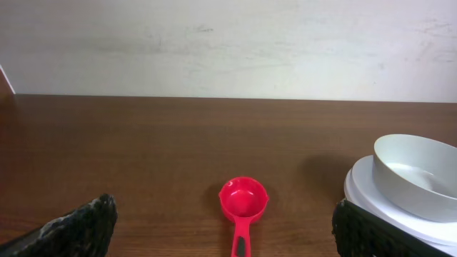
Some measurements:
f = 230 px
hand lateral shift for the bowl seen at [415, 163]: Right: 256 mm
remaining fingertip advance to the bowl seen at [415, 163]: 191 mm
